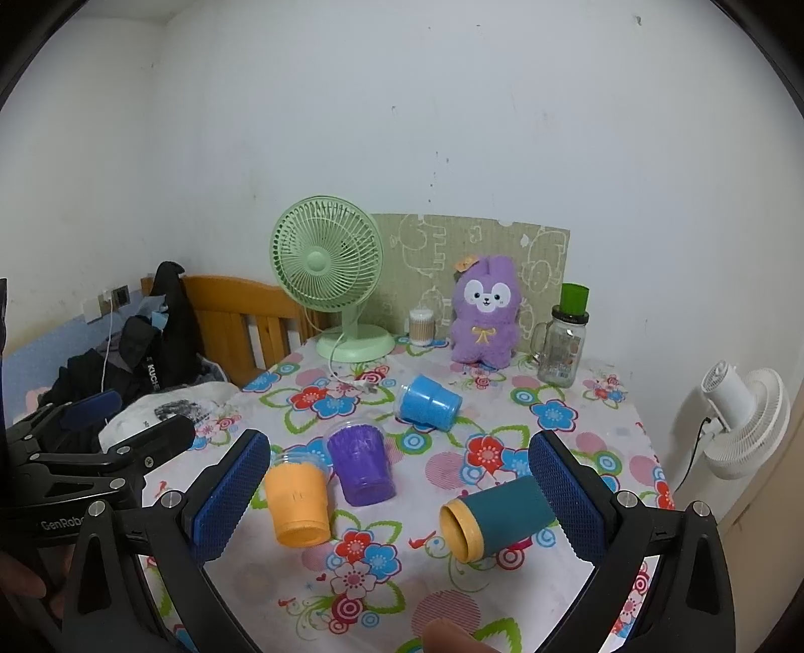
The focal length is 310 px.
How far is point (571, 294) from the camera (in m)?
0.47
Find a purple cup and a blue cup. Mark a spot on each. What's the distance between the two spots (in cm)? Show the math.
Purple cup: pixel (362, 465), depth ≈ 29.9 cm
Blue cup: pixel (430, 402), depth ≈ 41.0 cm
Offset across the image ≈ 9.1 cm
Depth offset = 41.0 - 29.9 = 11.1 cm
Distance = √(offset across the image² + depth offset²) = √(9.1² + 11.1²) = 14.4 cm
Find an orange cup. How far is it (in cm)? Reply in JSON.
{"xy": [297, 503], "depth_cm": 24.7}
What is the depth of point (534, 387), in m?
0.53
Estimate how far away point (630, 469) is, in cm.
31.7
